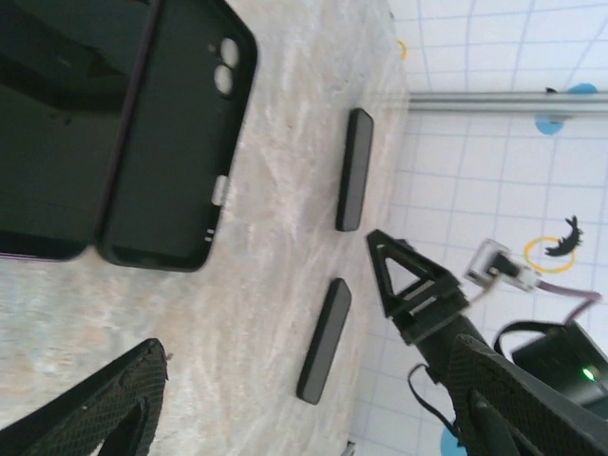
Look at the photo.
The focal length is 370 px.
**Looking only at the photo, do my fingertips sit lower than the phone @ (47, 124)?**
Yes.

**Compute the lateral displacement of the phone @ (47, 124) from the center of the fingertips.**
My estimate is 9.3 cm left.

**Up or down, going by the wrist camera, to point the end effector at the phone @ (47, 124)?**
Move the hand up.

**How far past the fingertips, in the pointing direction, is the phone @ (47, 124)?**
Around 6.4 cm forward.

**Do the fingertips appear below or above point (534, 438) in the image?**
In the image, the fingertips are above point (534, 438).

